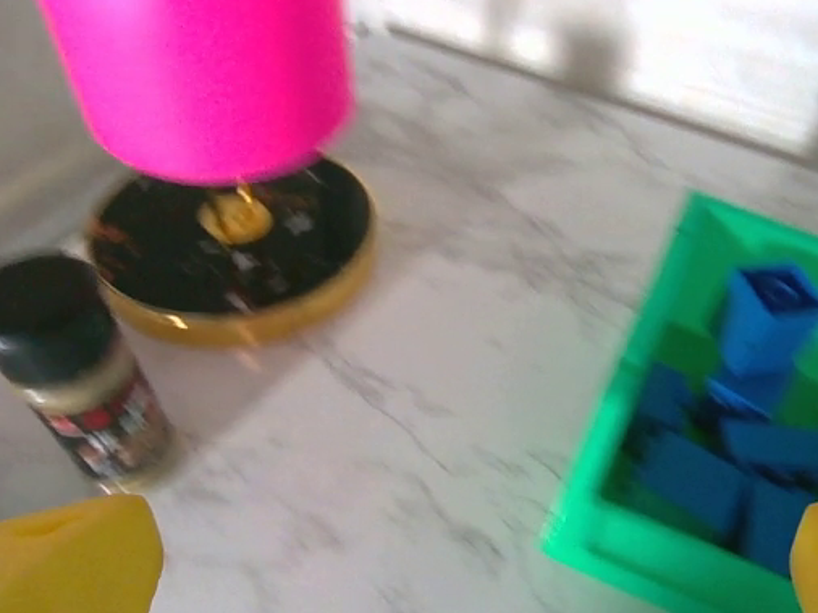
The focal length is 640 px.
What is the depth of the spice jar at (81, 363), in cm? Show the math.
Actual size ~ 3.6 cm
Edges: (33, 407), (119, 331)
Size in the image = sqrt((119 - 33)**2 + (407 - 331)**2) = 115 px
Distance from the camera = focal length * actual size / size in the image = 640 * 3.6 / 115 = 20.0 cm
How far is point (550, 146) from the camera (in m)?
0.47
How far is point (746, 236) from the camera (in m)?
0.30
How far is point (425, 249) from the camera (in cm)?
38.0
